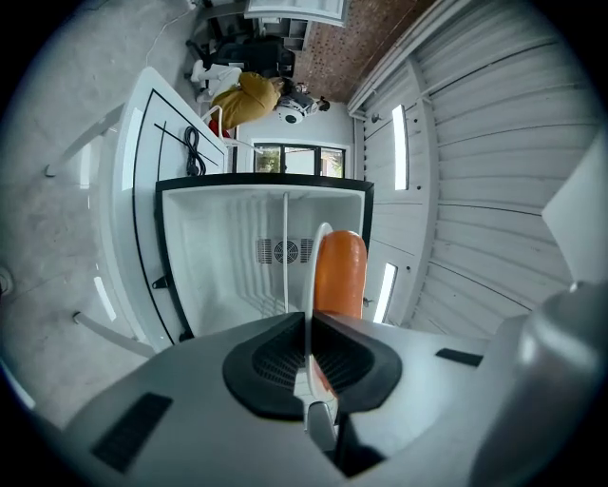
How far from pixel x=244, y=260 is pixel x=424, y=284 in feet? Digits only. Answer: 7.3
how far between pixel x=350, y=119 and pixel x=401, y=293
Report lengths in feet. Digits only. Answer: 13.0
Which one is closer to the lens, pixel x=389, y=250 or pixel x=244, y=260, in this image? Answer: pixel x=244, y=260
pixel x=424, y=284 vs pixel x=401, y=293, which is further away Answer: pixel x=401, y=293
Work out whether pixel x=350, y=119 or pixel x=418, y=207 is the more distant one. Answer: pixel x=350, y=119
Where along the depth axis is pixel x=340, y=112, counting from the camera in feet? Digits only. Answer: 9.0
